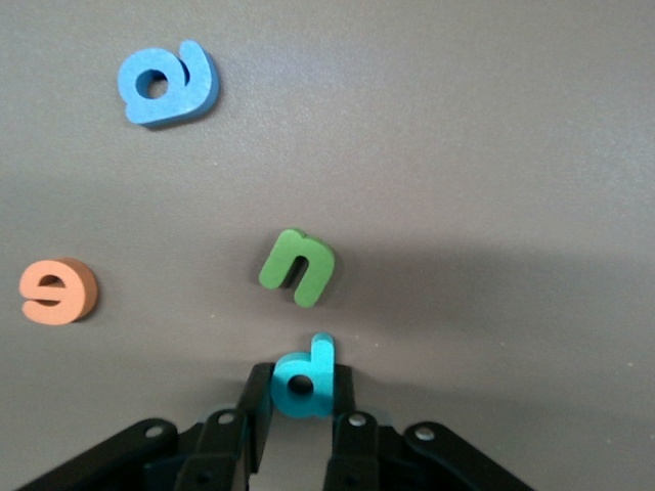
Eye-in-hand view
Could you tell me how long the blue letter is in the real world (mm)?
around 36 mm
